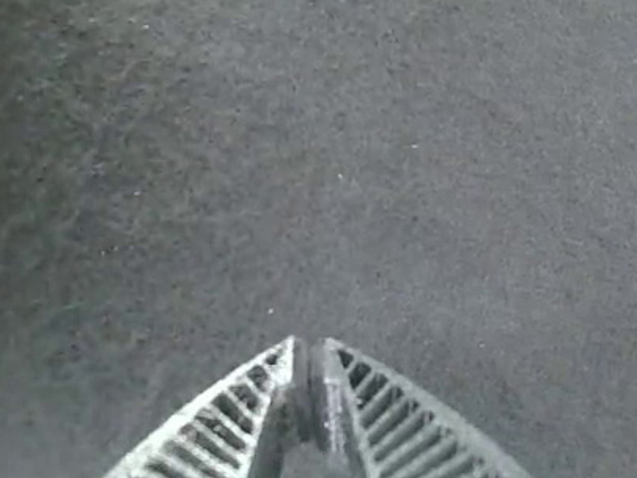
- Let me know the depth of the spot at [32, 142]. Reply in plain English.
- That's 17.9 centimetres.
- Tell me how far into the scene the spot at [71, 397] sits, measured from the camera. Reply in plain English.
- It's roughly 16.2 centimetres from the lens.
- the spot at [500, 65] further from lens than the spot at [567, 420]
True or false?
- True
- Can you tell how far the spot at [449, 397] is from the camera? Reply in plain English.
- The spot at [449, 397] sits about 17.9 centimetres away.
